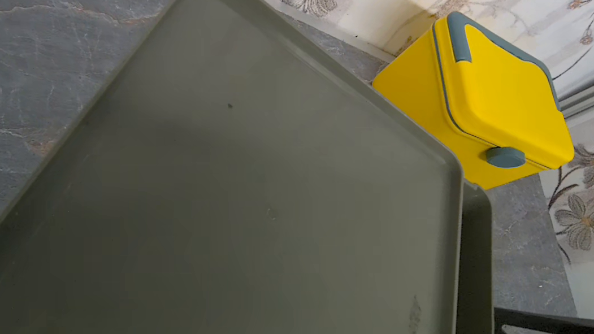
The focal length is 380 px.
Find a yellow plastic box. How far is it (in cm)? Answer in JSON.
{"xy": [462, 81], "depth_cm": 42.9}
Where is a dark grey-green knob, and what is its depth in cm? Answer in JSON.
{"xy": [507, 158], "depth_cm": 46.6}
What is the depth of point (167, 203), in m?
0.15
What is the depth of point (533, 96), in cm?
49.6
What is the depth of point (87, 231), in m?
0.14
